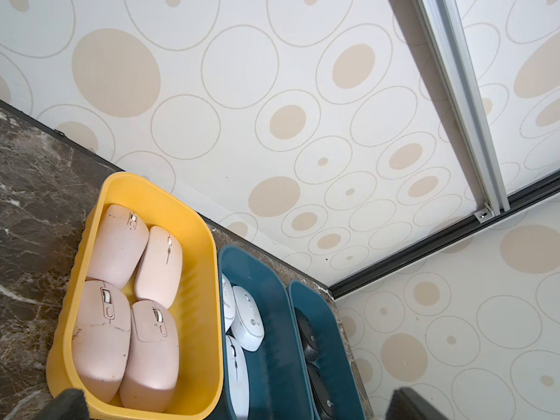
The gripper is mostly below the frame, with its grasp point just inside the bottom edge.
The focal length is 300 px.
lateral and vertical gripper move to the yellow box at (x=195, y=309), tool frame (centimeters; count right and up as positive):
(-5, -16)
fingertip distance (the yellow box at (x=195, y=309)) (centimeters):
29
